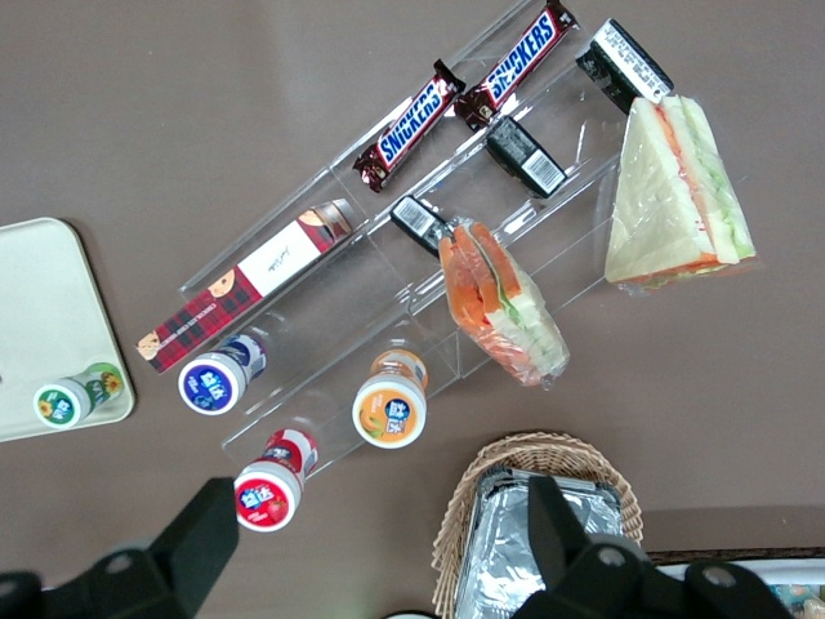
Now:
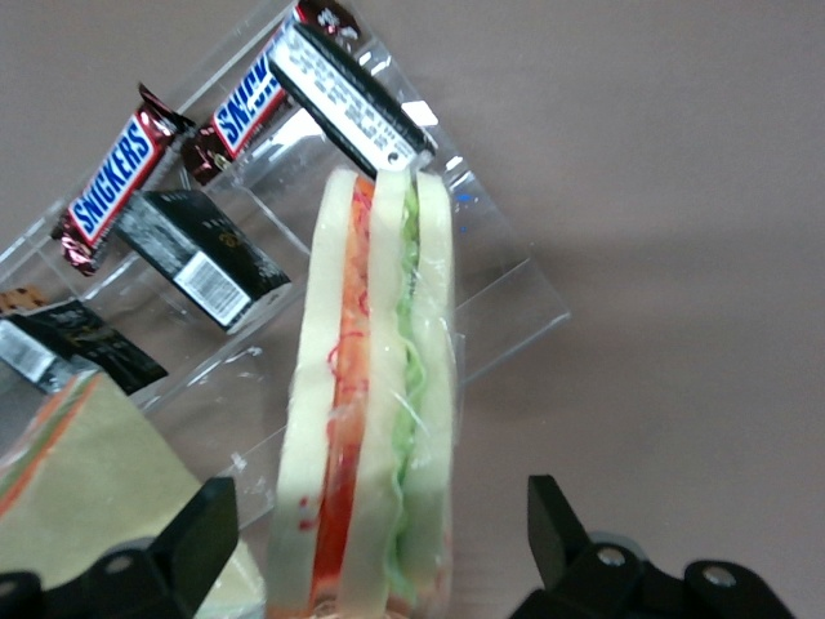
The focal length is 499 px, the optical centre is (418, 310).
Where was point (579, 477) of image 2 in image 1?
[701, 327]
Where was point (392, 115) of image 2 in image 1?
[657, 69]
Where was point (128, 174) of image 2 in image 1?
[423, 119]
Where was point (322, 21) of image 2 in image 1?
[562, 19]
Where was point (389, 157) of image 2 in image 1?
[655, 92]
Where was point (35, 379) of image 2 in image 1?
[421, 235]
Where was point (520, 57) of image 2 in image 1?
[671, 41]
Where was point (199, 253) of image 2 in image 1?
[537, 150]
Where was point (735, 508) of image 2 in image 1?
[806, 342]
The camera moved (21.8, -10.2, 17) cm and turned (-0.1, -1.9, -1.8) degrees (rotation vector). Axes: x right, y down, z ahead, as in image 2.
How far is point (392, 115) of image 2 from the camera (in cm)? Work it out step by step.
Same point in image 1: (657, 69)
Lens distortion: small
Corrected for the turn = (657, 69) rotated by (0.1, 1.9, 1.8) degrees = (686, 72)
Parallax in x = 686 − 392 = 294 px
Pixels from centre = 686 − 418 = 268 px
Depth = (focal length × move right − pixels from centre × move ahead) / parallax = (499 × 21.8 − 268 × 17) / 294 = (10878.2 − 4556) / 294 = 6322.2 / 294 = 21.5 cm
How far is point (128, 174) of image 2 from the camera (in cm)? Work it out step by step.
Same point in image 1: (423, 119)
Lens distortion: small
Corrected for the turn = (423, 119) rotated by (0.1, 1.9, 1.8) degrees = (446, 118)
Parallax in x = 446 − 128 = 318 px
Pixels from centre = 446 − 418 = 28 px
Depth = (focal length × move right − pixels from centre × move ahead) / parallax = (499 × 21.8 − 28 × 17) / 318 = (10878.2 − 476) / 318 = 10402.2 / 318 = 32.7 cm
